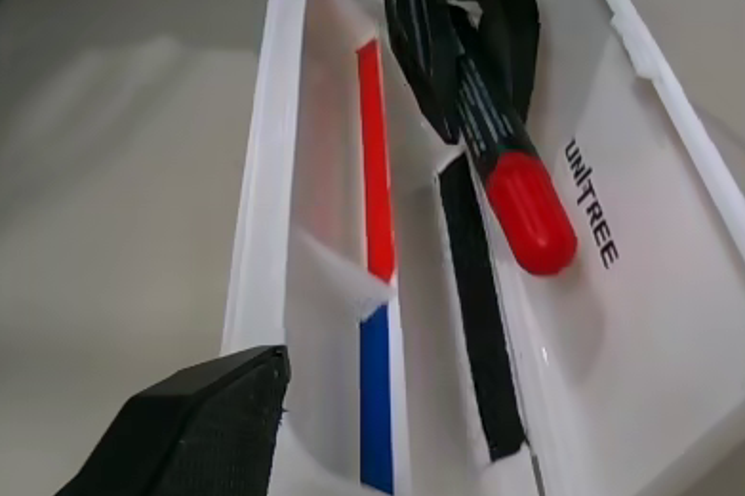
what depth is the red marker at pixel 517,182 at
18.5 cm
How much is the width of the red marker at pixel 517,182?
1.5 cm
